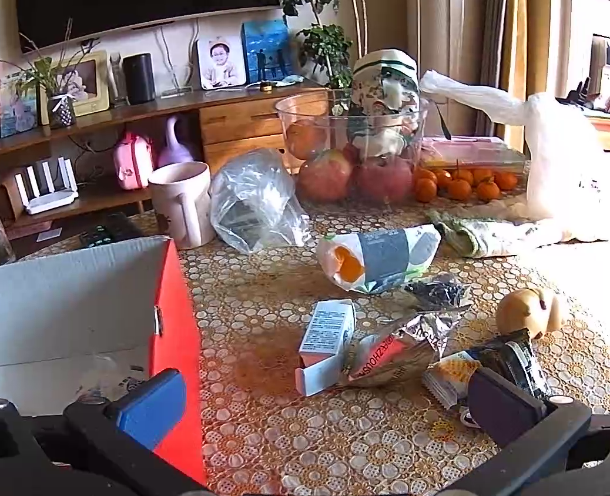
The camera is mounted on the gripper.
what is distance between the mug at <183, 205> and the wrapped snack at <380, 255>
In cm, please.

23.5 cm or so.

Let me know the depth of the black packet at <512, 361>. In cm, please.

29.0 cm.

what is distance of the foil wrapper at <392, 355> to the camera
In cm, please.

Close to 31.0 cm.

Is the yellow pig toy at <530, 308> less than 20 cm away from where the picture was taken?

No

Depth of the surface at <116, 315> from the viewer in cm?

Depth: 36.8 cm.

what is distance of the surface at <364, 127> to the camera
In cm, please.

59.6 cm from the camera.

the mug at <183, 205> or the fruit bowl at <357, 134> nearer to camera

That's the mug.

